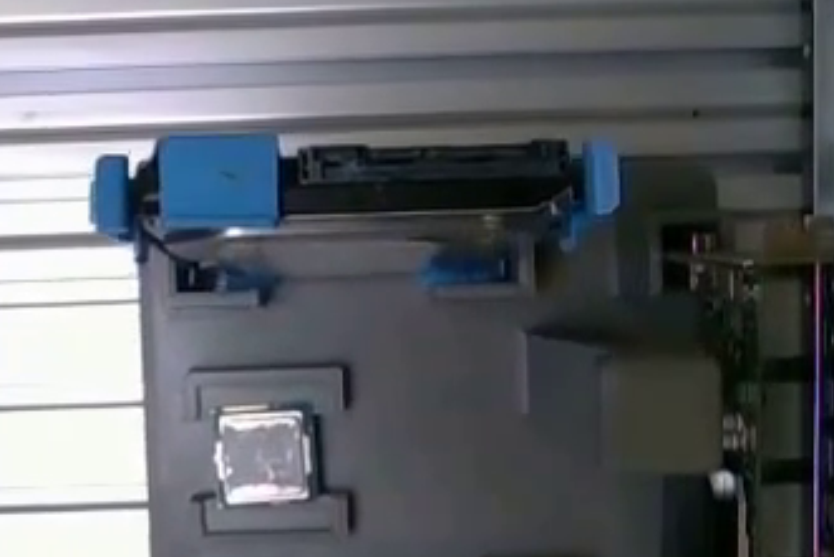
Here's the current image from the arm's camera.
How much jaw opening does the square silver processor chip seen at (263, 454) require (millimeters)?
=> 35 mm or so.
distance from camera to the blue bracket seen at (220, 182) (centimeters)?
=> Its depth is about 21.7 cm.
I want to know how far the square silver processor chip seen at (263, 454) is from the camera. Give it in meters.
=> Around 0.360 m.
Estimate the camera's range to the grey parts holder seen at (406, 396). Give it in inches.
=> It's 14.6 in away.
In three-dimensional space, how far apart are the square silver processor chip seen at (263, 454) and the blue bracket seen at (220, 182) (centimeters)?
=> Best guess: 16.1 cm.
